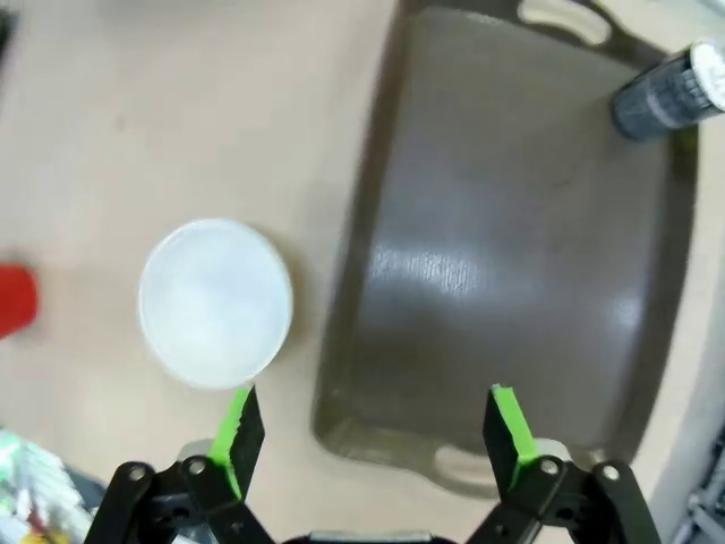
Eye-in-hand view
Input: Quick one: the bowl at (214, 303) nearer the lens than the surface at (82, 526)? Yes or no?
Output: Yes.
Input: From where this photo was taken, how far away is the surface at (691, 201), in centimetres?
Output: 26.5 centimetres.
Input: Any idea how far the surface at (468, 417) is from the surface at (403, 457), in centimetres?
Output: 6.1 centimetres.
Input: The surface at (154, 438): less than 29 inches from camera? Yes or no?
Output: Yes.
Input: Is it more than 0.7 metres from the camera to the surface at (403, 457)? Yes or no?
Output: No.
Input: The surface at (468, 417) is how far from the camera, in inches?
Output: 12.2 inches.
